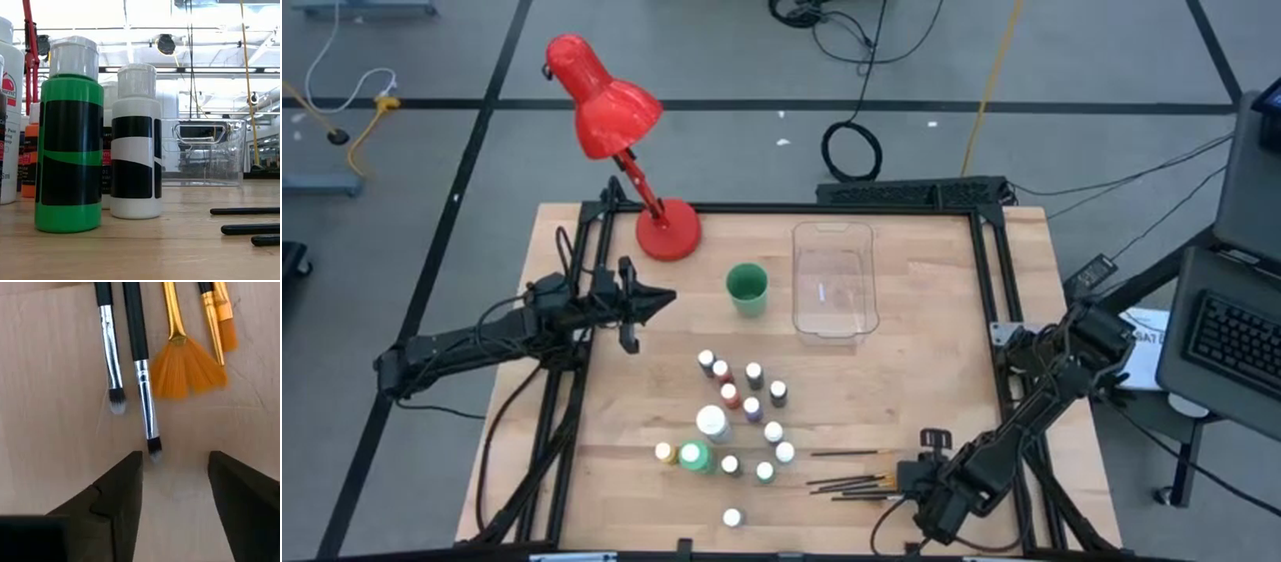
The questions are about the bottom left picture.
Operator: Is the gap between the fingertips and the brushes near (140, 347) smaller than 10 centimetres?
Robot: Yep.
